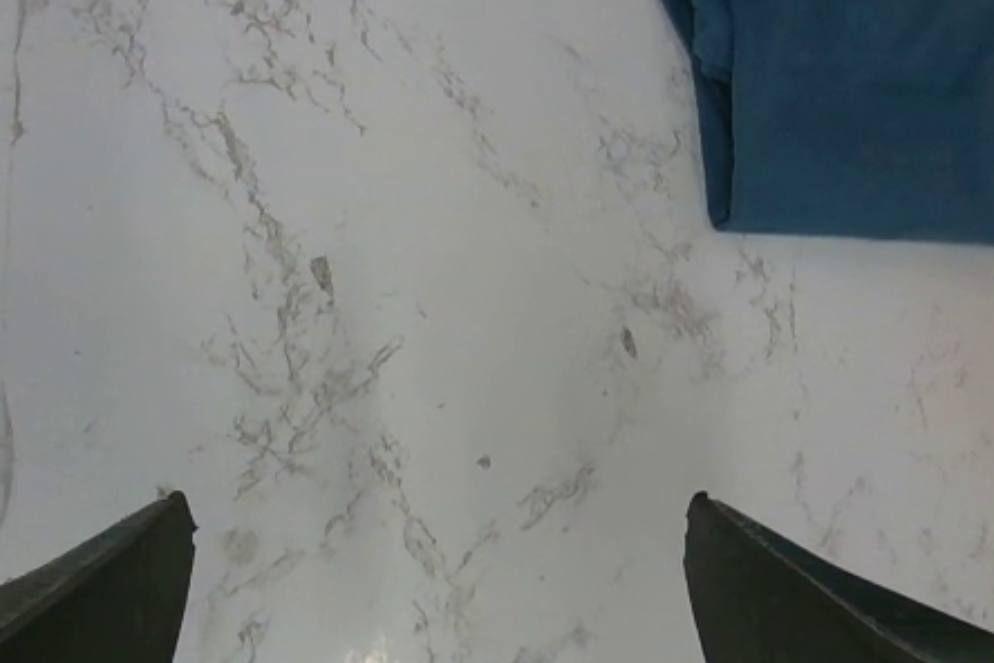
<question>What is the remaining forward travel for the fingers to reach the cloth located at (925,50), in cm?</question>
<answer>30</answer>
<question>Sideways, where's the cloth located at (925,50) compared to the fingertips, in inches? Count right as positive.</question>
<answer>+9</answer>
